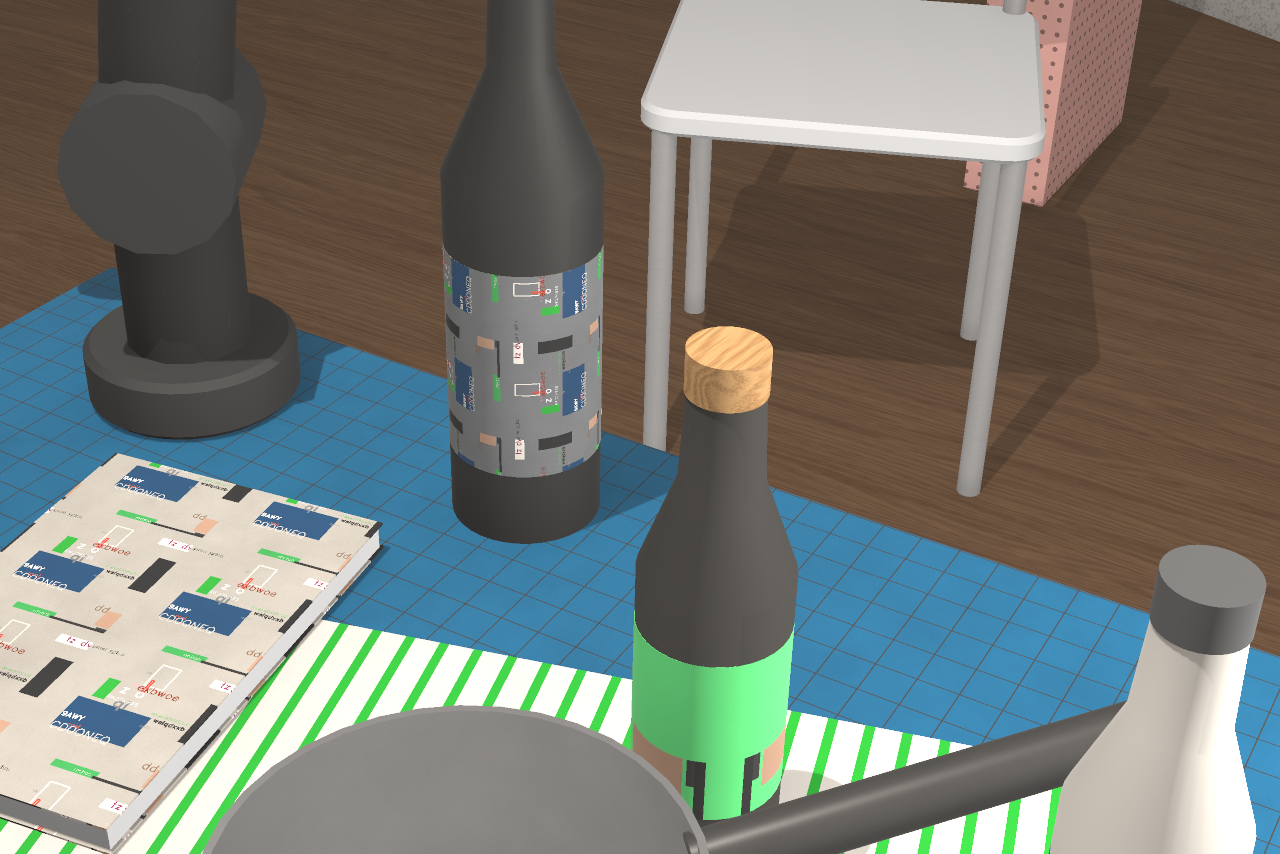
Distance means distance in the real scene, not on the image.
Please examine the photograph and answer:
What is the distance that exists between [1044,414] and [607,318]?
605 millimetres

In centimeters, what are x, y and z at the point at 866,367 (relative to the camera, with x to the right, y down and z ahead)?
(29.9, -7.9, 249.9)

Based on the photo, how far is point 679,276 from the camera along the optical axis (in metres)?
2.70

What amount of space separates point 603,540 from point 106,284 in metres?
0.40

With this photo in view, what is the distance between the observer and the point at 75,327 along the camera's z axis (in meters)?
1.11

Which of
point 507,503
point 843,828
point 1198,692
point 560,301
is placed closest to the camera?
point 1198,692

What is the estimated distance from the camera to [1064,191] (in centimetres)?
297.3

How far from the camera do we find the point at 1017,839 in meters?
0.77

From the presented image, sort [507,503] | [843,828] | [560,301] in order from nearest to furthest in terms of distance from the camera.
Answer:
[843,828] < [560,301] < [507,503]

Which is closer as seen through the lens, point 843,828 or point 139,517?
point 843,828

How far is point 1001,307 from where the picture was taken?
2112 millimetres

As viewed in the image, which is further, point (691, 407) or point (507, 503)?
point (507, 503)

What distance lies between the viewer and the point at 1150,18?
3.64m

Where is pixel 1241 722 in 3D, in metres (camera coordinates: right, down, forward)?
(0.268, 0.131, 0.841)

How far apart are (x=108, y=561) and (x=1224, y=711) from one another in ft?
1.78

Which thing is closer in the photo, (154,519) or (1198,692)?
(1198,692)

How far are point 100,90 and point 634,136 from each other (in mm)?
2218

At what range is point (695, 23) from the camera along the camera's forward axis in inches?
89.35

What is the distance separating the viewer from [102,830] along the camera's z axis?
751mm

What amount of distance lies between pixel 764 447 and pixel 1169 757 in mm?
177

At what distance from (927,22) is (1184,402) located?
599 millimetres

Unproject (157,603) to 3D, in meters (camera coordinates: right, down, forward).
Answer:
(-0.222, 0.081, 0.868)

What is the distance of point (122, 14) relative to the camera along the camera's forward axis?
2.996ft
